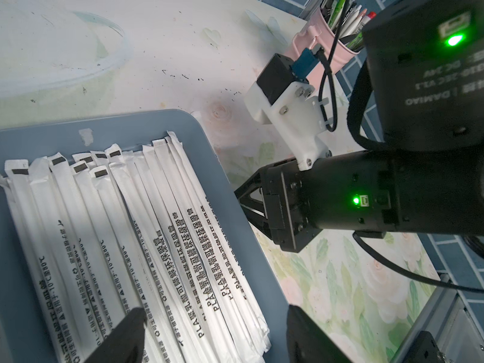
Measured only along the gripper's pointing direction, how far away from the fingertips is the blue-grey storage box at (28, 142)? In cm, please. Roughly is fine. Around 9 centimeters forward.
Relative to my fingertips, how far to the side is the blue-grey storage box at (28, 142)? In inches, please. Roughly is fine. My estimate is 6 inches to the left.
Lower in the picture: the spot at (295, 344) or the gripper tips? The spot at (295, 344) is lower in the picture.
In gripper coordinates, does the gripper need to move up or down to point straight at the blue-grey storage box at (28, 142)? Go up.
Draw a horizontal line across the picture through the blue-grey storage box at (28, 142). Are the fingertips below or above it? In the picture, the fingertips are below the blue-grey storage box at (28, 142).
